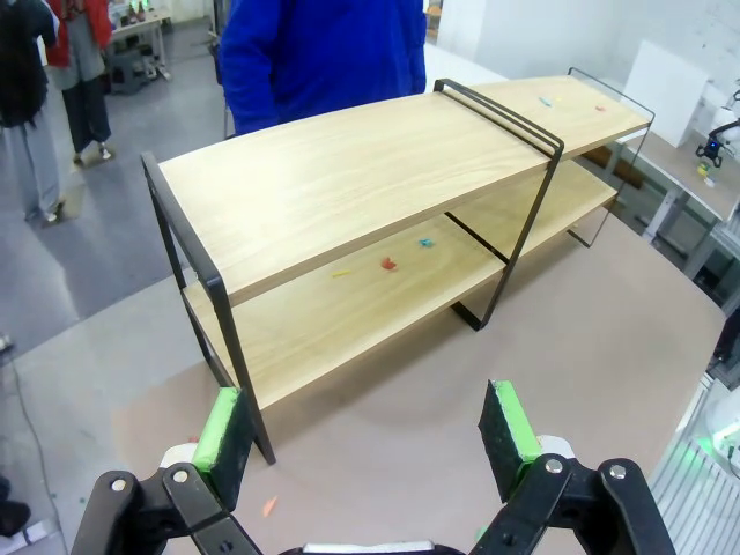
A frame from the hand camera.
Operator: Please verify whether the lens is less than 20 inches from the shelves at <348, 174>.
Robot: yep
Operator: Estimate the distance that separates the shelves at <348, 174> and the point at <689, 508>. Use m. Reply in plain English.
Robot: The shelves at <348, 174> and the point at <689, 508> sit about 0.923 metres from each other.
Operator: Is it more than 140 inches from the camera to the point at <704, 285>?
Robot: nope
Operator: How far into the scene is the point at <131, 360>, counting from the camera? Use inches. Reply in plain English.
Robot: In camera coordinates, the point at <131, 360> has a depth of 55.8 inches.
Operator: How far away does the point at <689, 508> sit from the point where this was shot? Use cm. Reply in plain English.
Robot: The point at <689, 508> lies at roughly 59.8 centimetres from the camera.
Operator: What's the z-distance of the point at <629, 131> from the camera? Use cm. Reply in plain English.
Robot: From where the picture was taken, the point at <629, 131> is about 58.5 centimetres away.
